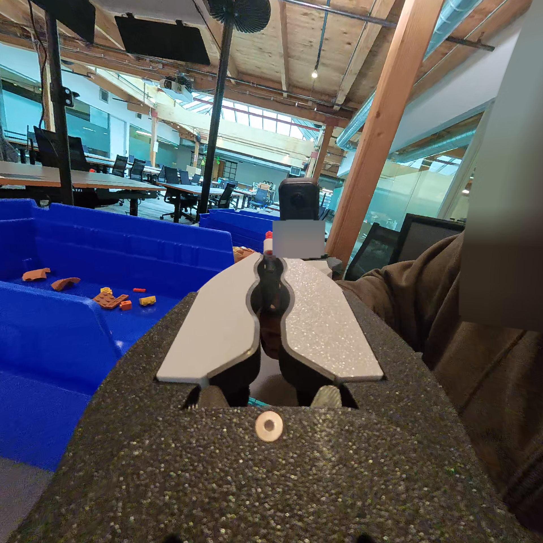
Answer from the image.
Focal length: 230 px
> What's the depth of the surface at (417,204) in this frame? I need it in cm. A rough figure will do. Write numbers in words.
three hundred thirty centimetres
> Say how much deeper the surface at (407,179) sits than the surface at (164,516). I need it in cm. A rough figure will do. Write numbers in words.
three hundred seventy-three centimetres
> What's the camera's distance to the surface at (433,313)? I need it in cm. A rough figure will do. Write numbers in words.
thirty-three centimetres
> Which is further off, the surface at (463,49) or the surface at (475,96)?
the surface at (463,49)
> distance camera the surface at (24,49)
I need it in cm. A rough figure will do. Write numbers in words.
four hundred ninety-five centimetres
> Q: distance between the surface at (463,49) and the surface at (164,516)? I need it in cm. A rough figure will do. Write numbers in words.
four hundred eighty-two centimetres
